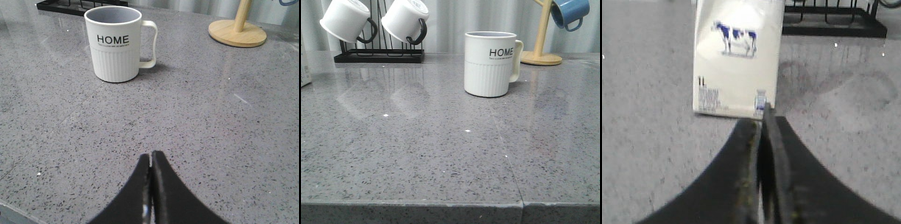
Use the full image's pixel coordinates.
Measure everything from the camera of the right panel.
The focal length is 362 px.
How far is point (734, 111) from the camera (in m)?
0.325
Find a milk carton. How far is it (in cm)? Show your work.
Position in the image: (739, 16)
Opposite edges: (696, 5), (784, 9)
Size in pixels = √((784 - 696)² + (9 - 5)²) = 88 px
Real size ≈ 7.2 cm
Depth = focal length · real size / size in pixels = 362 · 7.2 / 88 = 29.6 cm
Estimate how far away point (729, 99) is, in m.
0.320
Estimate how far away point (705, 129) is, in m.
0.314
